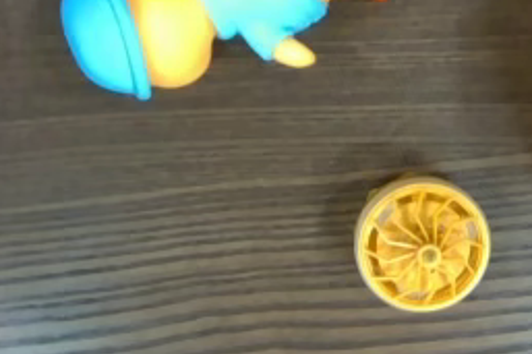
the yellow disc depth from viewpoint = 9.9 in.
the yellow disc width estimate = 2.0 in.
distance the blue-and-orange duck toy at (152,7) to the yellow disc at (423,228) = 4.9 in.
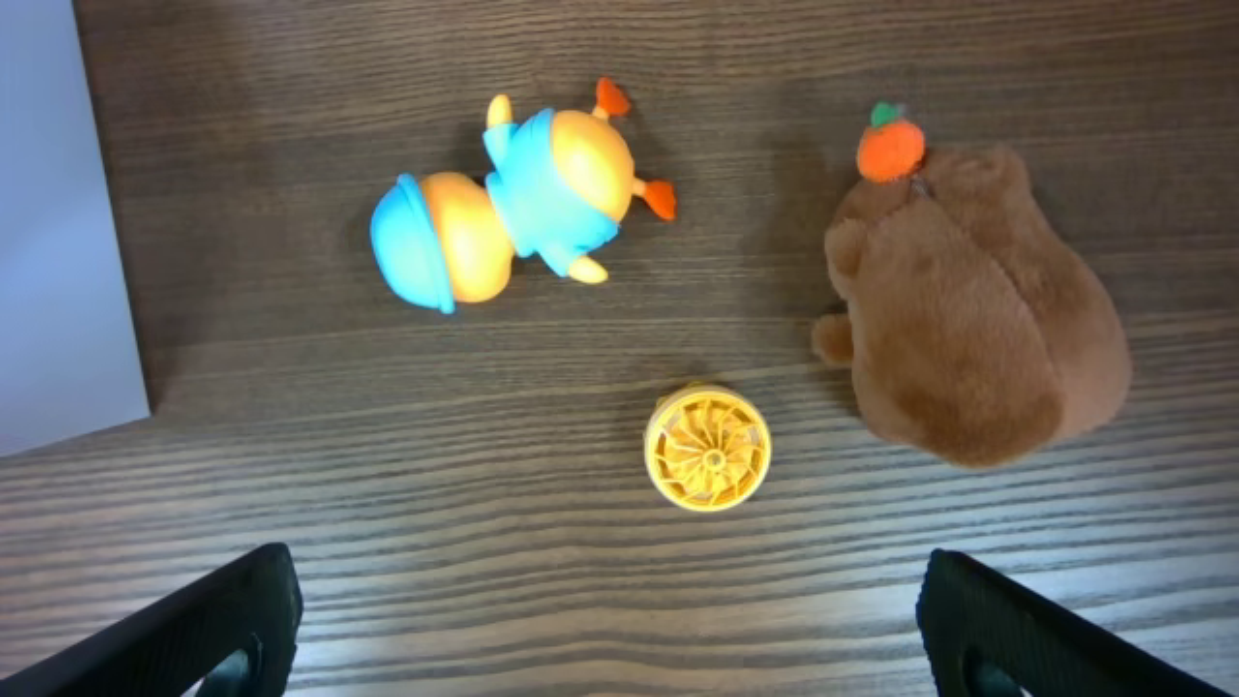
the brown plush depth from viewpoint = 7.4 in.
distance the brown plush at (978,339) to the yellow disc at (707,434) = 4.1 in.
